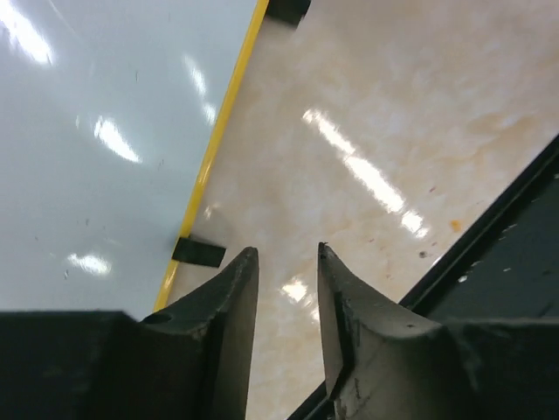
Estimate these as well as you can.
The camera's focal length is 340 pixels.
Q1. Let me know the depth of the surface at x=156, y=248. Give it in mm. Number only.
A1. 162

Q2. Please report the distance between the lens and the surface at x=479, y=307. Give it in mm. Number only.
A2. 235

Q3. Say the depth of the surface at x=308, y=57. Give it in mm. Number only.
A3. 219

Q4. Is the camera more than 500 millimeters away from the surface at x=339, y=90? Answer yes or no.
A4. No.

